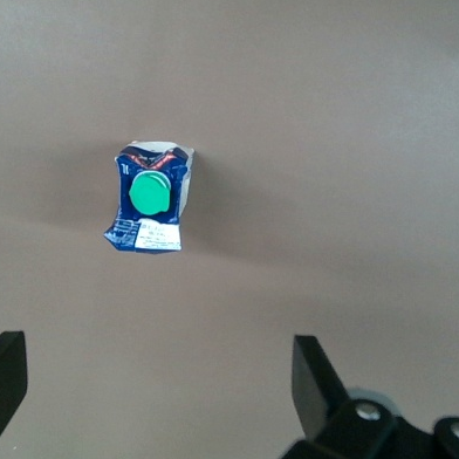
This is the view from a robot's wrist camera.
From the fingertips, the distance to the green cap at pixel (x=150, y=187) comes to 199 millimeters.
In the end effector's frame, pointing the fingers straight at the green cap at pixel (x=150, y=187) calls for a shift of 21 millimeters to the left and 32 millimeters up.
